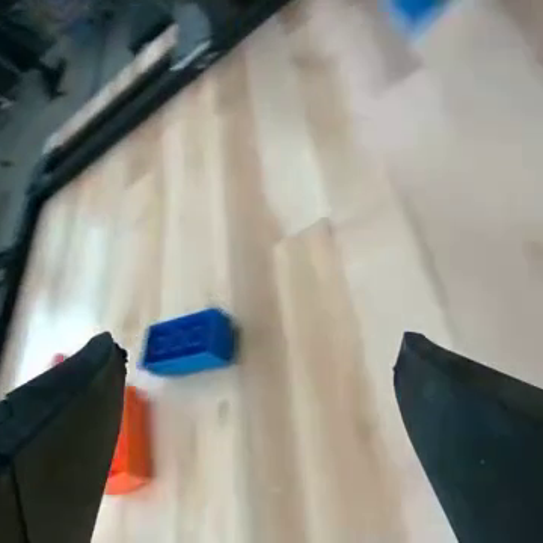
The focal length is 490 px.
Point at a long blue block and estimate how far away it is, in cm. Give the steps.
Position in the image: (189, 341)
Edge pixels: (180, 317), (191, 372)
Span in the image = √((191 − 180)² + (372 − 317)²) = 56 px
Real span ≈ 3.7 cm
Distance = focal length × real span ÷ span in the image = 490 × 3.7 ÷ 56 = 32.4 cm
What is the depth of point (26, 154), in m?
4.39
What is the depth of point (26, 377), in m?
0.48
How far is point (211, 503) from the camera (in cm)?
27.0
